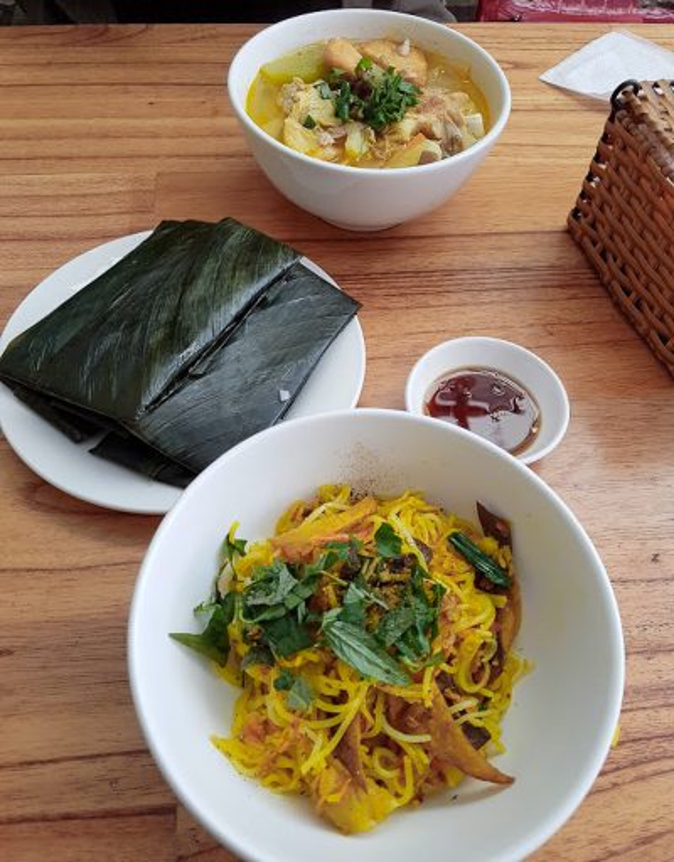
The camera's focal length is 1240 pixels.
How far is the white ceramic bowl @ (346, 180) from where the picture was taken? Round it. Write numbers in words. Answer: Sixty-four centimetres
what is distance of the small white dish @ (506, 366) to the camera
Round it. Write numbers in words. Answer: Sixty-four centimetres
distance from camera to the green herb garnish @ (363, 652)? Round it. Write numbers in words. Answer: Forty-eight centimetres
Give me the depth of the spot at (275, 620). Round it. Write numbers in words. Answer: Forty-nine centimetres
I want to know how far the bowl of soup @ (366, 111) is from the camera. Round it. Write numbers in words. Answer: Sixty-nine centimetres
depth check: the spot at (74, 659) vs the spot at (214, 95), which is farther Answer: The spot at (214, 95)
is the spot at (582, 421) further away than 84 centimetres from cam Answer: No
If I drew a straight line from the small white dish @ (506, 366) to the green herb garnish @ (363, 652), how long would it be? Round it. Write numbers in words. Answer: Twenty-one centimetres
